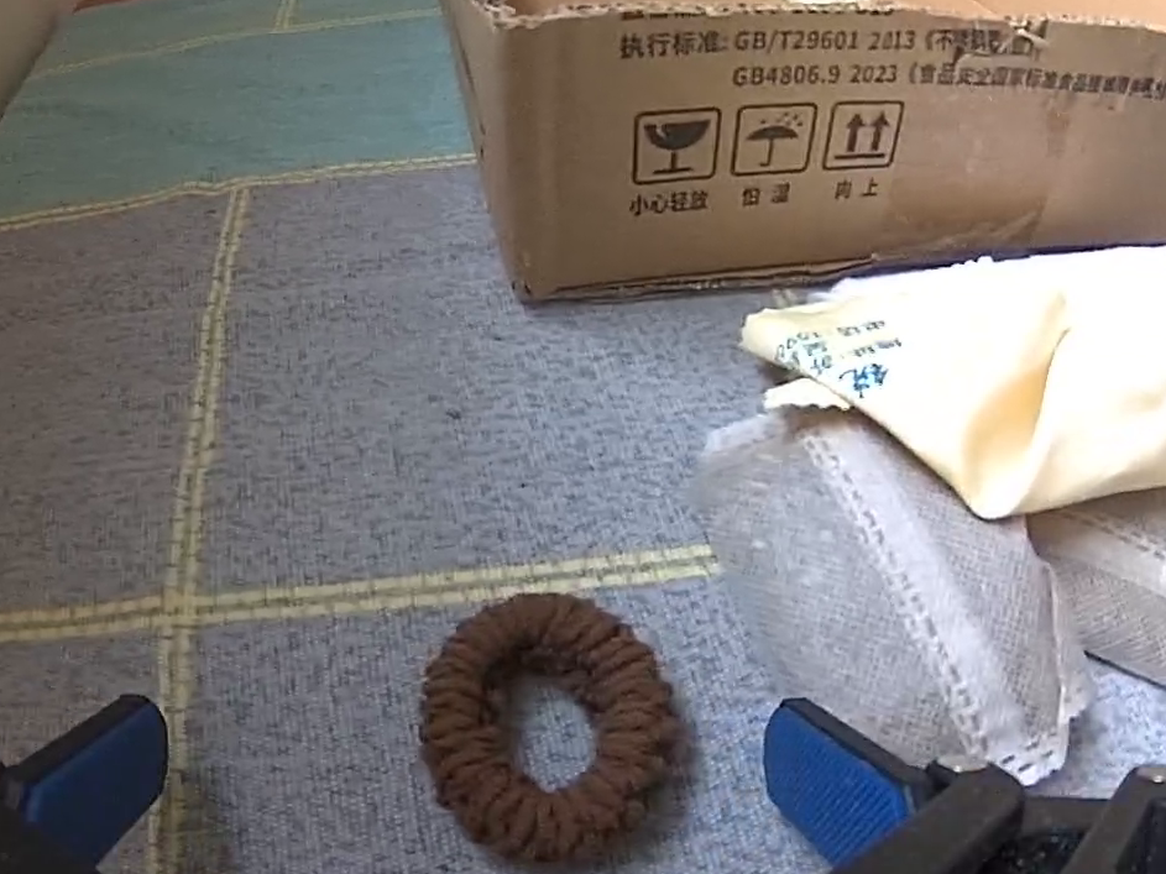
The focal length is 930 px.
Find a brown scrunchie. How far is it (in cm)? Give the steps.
Location: (569, 642)
Endpoints: (448, 810), (642, 644)
Apparent span = sqrt((642 - 448)**2 + (810 - 644)**2) = 255 px
Real span ~ 4.2 cm
Depth = focal length * real span / apparent span = 930 * 4.2 / 255 = 15.3 cm
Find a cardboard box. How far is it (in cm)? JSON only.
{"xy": [664, 123], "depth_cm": 18.6}
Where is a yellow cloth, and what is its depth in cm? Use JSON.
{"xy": [1049, 380], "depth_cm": 13.8}
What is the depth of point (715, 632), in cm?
16.6
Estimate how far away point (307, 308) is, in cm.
22.8
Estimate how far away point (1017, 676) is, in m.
0.133
